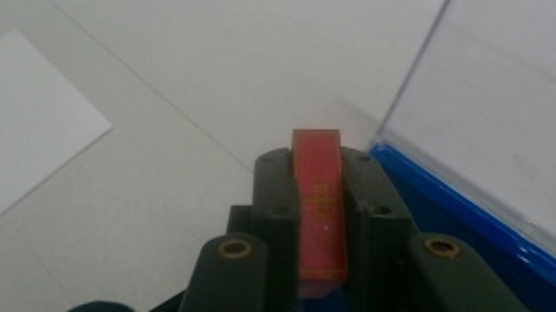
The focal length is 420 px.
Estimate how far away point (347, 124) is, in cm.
20.1
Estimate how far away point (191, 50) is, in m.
0.23
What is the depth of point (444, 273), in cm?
6.5
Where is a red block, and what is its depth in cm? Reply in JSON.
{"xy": [317, 143], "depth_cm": 9.9}
